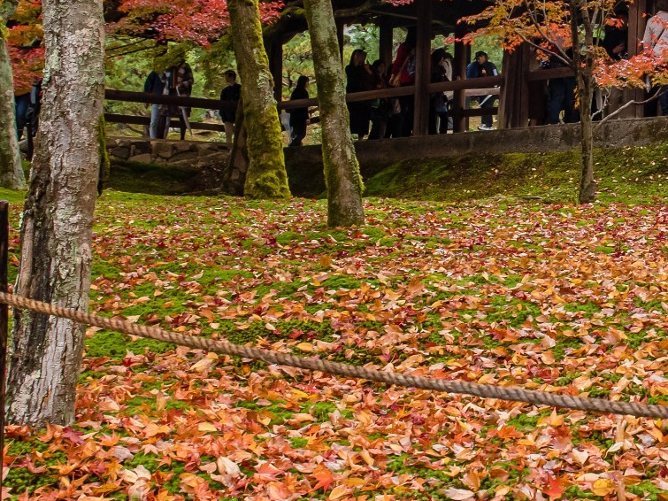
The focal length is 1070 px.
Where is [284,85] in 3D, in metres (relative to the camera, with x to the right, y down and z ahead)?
(-1.01, -3.68, 24.35)

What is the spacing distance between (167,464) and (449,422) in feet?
4.02

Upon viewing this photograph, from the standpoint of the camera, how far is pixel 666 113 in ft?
58.8

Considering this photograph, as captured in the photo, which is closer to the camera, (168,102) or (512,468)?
(512,468)

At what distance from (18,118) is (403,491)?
19.2 metres

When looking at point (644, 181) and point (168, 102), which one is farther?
point (168, 102)

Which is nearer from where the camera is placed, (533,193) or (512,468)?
(512,468)

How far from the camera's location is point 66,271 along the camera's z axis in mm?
4772

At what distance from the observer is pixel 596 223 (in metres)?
9.85

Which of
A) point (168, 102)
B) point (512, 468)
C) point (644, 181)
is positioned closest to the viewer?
point (512, 468)

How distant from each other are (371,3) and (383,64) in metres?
2.49

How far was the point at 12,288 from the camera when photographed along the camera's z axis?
7226 mm

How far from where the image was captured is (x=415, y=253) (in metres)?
8.24

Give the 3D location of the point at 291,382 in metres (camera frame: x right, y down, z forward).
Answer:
(-0.20, 0.69, 5.82)

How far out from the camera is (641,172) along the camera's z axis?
43.1 ft

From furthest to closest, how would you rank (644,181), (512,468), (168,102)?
(168,102) → (644,181) → (512,468)

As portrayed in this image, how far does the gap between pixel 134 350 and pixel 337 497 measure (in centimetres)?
269

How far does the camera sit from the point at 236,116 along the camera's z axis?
16.9 m

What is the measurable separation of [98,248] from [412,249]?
7.96 feet

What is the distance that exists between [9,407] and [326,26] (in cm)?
465

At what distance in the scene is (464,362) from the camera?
225 inches

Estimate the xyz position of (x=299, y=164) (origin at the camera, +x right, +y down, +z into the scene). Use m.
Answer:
(-0.56, -1.59, 20.13)

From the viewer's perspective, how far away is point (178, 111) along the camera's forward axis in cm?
2358
